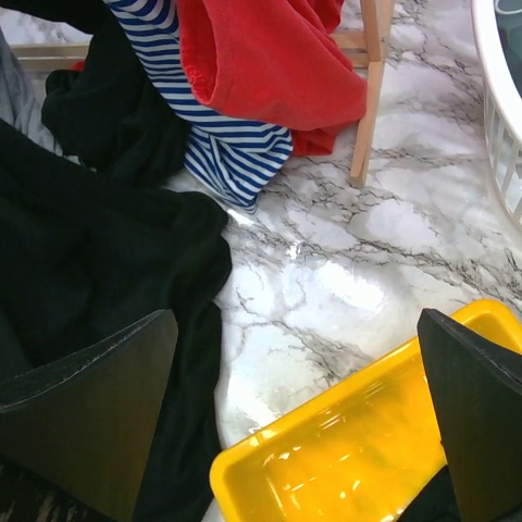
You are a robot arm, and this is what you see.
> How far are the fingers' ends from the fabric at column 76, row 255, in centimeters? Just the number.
32.5
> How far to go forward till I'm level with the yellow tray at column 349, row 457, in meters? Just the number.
0.021
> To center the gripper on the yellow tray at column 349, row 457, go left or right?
right
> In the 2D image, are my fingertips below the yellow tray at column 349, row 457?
no
